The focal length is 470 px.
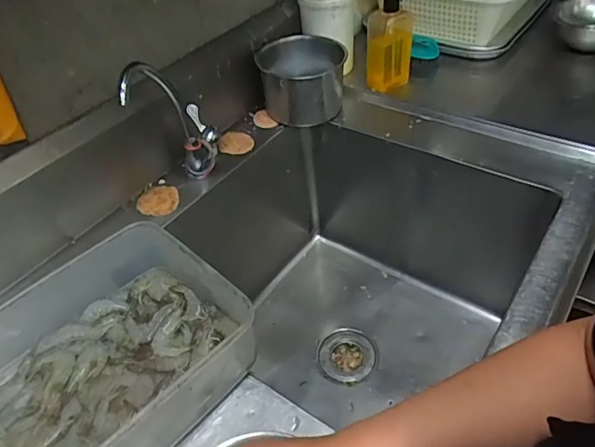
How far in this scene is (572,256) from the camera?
2.126 ft

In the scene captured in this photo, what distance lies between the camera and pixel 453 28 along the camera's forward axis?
1.080 metres

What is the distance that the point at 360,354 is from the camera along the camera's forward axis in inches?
38.00

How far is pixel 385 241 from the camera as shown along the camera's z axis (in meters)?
1.064

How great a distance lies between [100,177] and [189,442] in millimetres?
457

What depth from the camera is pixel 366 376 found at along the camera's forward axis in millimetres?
913

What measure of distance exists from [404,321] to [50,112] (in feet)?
2.488

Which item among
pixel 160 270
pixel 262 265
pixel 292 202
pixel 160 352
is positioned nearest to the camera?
pixel 160 352

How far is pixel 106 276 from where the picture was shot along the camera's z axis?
0.678m

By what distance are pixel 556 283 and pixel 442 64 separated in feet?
1.910

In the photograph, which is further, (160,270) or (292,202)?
(292,202)

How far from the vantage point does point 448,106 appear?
1045 millimetres

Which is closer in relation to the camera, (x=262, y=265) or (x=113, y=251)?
(x=113, y=251)

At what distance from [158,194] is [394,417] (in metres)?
0.599

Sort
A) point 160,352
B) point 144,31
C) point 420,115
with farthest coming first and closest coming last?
1. point 420,115
2. point 144,31
3. point 160,352

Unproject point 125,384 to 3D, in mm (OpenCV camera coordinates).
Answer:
(-207, 193, 568)

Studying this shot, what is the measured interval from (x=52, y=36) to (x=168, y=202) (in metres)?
0.297

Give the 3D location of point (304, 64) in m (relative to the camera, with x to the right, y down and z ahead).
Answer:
(0.015, -0.337, 1.003)

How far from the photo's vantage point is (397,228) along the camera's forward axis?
3.370ft

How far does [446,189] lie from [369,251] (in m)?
0.277

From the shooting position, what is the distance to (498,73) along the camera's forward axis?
3.348ft

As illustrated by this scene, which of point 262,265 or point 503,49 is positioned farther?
point 262,265

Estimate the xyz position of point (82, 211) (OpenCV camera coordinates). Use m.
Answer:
(-0.353, -0.020, 0.776)
